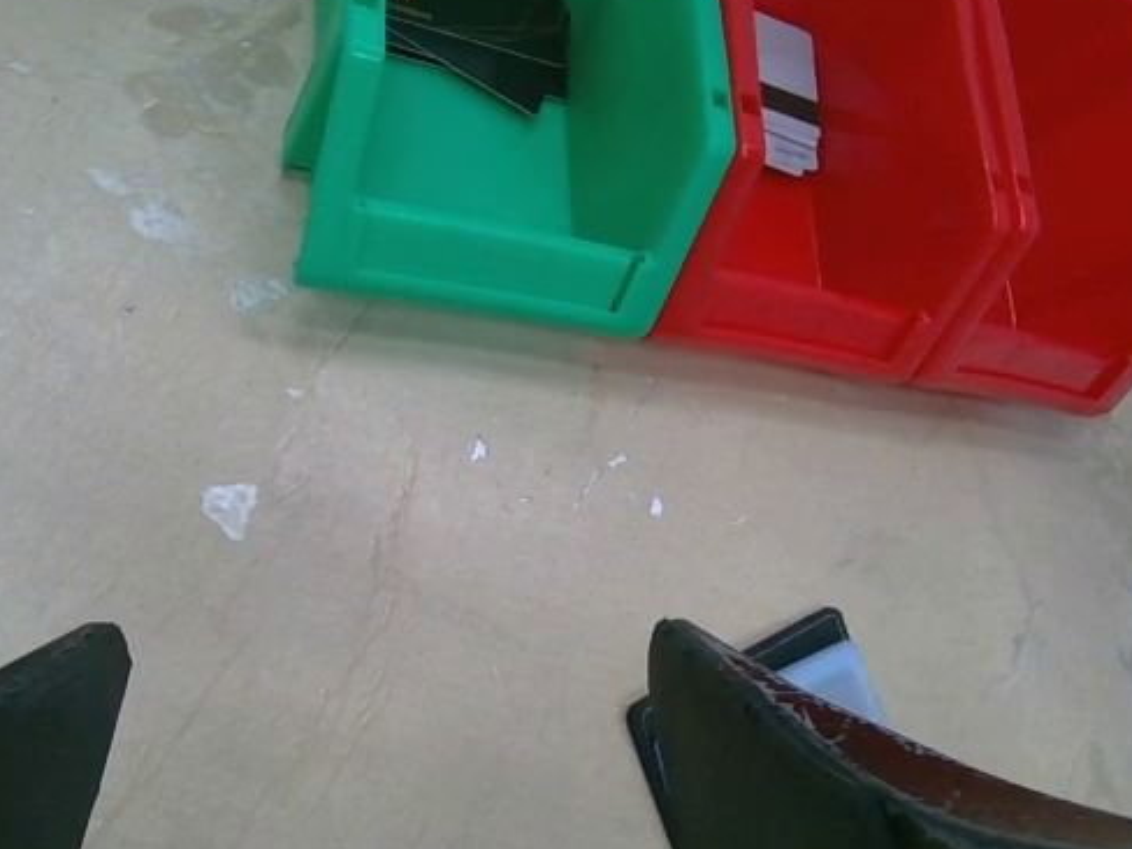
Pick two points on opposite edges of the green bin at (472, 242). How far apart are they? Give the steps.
Actual size: about 13.5 cm
Edge pixels: (286, 132), (734, 132)
Apparent size = 734 - 286 = 448 px
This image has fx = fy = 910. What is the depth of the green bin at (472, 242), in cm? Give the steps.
Distance = focal length * actual size / apparent size = 910 * 13.5 / 448 = 27.4 cm
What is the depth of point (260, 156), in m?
0.294
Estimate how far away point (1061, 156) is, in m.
0.410
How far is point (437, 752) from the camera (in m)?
0.274
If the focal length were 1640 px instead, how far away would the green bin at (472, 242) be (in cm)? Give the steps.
Distance = focal length * actual size / apparent size = 1640 * 13.5 / 448 = 49.4 cm
